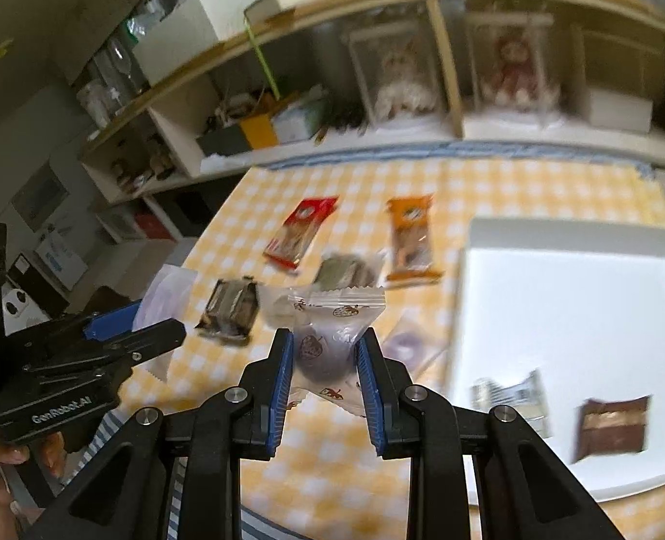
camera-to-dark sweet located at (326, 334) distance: 12 cm
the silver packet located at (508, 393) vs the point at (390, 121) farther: The point at (390, 121)
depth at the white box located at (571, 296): 24 cm
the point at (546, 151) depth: 35 cm
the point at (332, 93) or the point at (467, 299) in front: The point at (467, 299)
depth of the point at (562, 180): 31 cm
